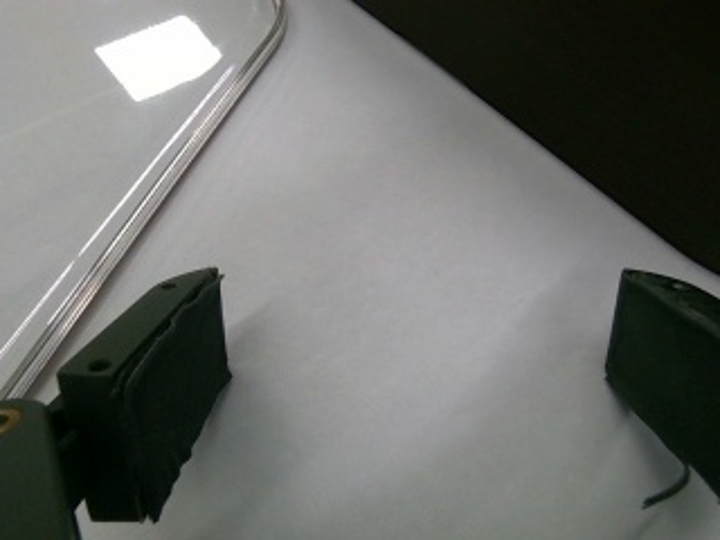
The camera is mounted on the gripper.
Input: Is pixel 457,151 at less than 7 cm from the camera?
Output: No
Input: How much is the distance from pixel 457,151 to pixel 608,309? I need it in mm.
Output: Approximately 56 mm
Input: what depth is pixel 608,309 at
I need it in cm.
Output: Approximately 11.1 cm
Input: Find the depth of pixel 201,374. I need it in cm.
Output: Approximately 8.2 cm
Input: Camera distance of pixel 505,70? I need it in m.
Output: Approximately 0.127 m
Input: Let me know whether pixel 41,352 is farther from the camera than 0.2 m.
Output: No
